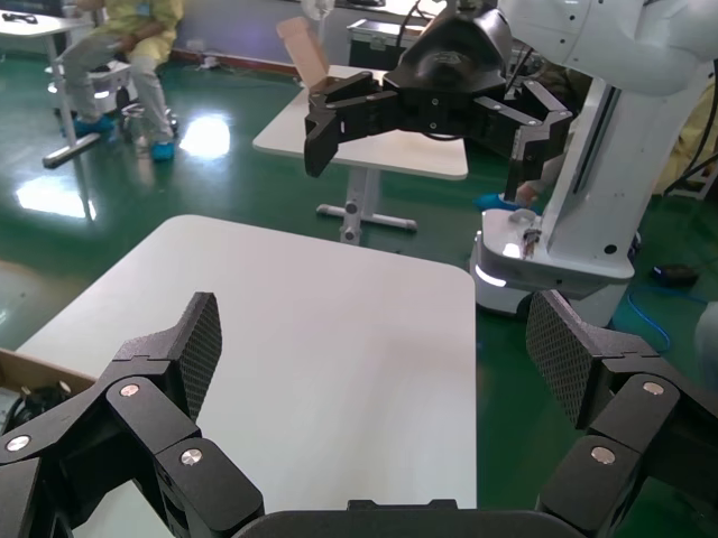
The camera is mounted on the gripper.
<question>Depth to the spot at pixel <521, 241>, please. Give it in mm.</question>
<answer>It's roughly 1738 mm from the lens.</answer>
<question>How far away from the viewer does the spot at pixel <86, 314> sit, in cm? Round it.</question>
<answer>That's 67 cm.</answer>
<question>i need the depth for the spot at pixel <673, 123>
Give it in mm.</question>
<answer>It's about 1385 mm away.</answer>
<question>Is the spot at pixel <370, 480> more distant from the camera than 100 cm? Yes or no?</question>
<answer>no</answer>
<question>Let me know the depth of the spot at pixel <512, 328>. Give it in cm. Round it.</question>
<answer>Depth: 182 cm.</answer>
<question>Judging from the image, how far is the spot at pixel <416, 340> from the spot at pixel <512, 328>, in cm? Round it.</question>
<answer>It comes to 121 cm.</answer>
